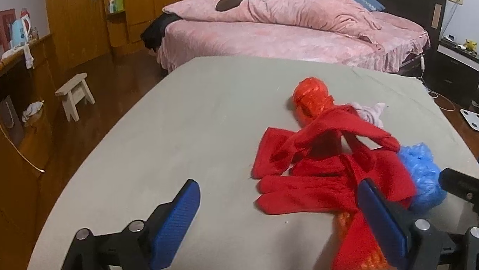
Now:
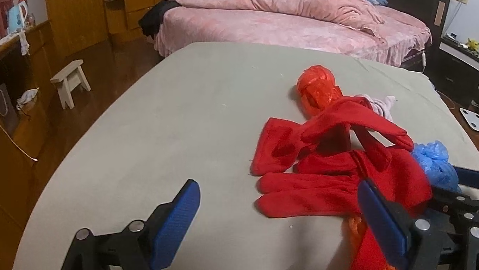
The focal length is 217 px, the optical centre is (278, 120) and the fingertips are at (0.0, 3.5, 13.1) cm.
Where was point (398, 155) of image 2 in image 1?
[383, 157]
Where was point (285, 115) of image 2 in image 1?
[281, 124]
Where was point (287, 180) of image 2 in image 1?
[283, 182]
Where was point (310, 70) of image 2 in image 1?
[305, 82]
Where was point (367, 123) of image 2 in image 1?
[354, 129]
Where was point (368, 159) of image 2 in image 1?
[355, 161]
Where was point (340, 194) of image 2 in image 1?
[330, 193]
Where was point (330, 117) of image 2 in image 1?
[320, 124]
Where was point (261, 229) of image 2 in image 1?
[259, 226]
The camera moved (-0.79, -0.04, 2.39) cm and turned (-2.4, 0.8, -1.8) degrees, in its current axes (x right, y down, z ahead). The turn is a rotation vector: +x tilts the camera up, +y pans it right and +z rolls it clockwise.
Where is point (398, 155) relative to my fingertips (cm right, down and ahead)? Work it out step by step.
In image 1: (383, 157)
Lens distortion: too large to triangulate
Estimated depth ≈ 17.1 cm
Right of the camera ≈ 10.7 cm
Down from the camera ≈ 3.2 cm
From the fingertips = (right, down, depth) − fingertips = (10.7, 3.2, 17.1) − (0.0, 3.5, 13.1) = (10.7, -0.3, 4.0) cm
Between the fingers? no
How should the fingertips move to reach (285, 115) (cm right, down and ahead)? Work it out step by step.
In image 1: (281, 124)
Lens distortion: small
Without the rotation = (281, 124) rotated by (2.4, -0.8, 1.8) degrees = (278, 115)
Shift in x = 278 − 285 = -7 px, too small to triangulate
Estimated depth ≈ 26.1 cm
Right of the camera = (x − centre x) × depth ÷ focal length = (285 − 278) × 26.1 ÷ 217 = 0.8 cm
Down from the camera = (y − centre y) × depth ÷ focal length = (115 − 120) × 26.1 ÷ 217 = -0.6 cm
From the fingertips = (right, down, depth) − fingertips = (0.8, -0.6, 26.1) − (0.0, 3.5, 13.1) = (0.8, -4.1, 13.0) cm
Between the fingers? no
